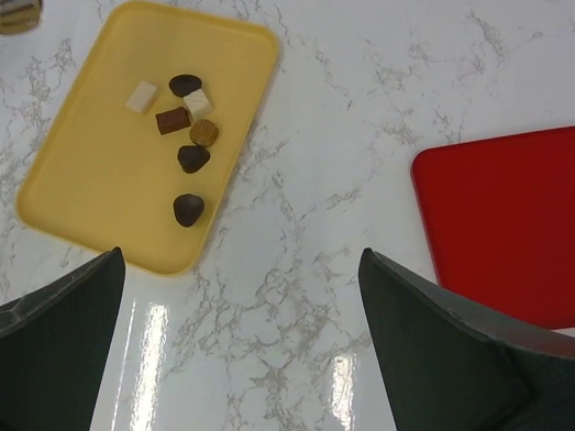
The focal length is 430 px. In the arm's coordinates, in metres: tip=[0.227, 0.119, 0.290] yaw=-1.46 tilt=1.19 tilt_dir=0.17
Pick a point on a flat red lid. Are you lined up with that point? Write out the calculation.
Flat red lid: at (510, 223)
Going straight down, the gripper lands at: (282, 316)
Error right in the image: about 0.219 m
Error up in the image: about 0.081 m
Image right, in the arm's axes = (cos(yaw), sin(yaw)) = (cos(-1.46), sin(-1.46)) = (0.111, -0.994)
Image up, in the arm's axes = (-sin(yaw), cos(yaw)) = (0.994, 0.111)
Move = error right * image right + error up * image up = 0.219 * (0.111, -0.994) + 0.081 * (0.994, 0.111) = (0.105, -0.209) m
New position = tip + move = (0.227, 0.119) + (0.105, -0.209) = (0.332, -0.090) m
Length of the move = sqrt(0.105^2 + (-0.209)^2) = 0.234 m
Lined up (within 0.02 m)? 0.234 >= 0.02, so no
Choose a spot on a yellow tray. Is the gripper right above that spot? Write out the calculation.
Yellow tray: at (98, 186)
Going straight down, the gripper lands at: (282, 316)
Error right in the image: about -0.198 m
Error up in the image: about 0.140 m
Image right, in the arm's axes = (cos(yaw), sin(yaw)) = (cos(-1.46), sin(-1.46)) = (0.111, -0.994)
Image up, in the arm's axes = (-sin(yaw), cos(yaw)) = (0.994, 0.111)
Move = error right * image right + error up * image up = -0.198 * (0.111, -0.994) + 0.140 * (0.994, 0.111) = (0.117, 0.212) m
New position = tip + move = (0.227, 0.119) + (0.117, 0.212) = (0.344, 0.331) m
Length of the move = sqrt(0.117^2 + 0.212^2) = 0.242 m
Lined up (within 0.02 m)? 0.242 >= 0.02, so no
